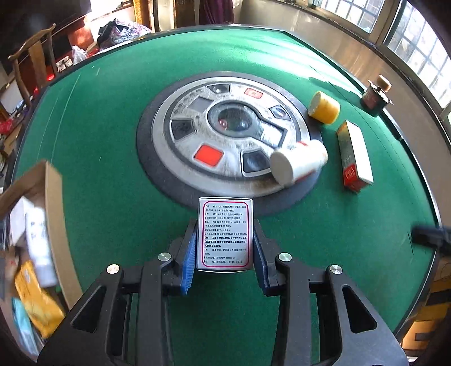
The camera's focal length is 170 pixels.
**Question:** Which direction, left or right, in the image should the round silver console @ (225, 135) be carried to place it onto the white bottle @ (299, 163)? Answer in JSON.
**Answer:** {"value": "right"}

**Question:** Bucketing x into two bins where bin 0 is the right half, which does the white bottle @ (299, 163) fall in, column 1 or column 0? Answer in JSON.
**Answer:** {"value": "column 0"}

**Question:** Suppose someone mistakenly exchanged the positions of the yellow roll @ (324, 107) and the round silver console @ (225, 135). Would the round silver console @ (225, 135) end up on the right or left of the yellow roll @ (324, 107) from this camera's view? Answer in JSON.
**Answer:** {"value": "right"}

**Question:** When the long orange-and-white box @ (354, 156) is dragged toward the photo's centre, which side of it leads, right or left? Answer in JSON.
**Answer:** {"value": "left"}

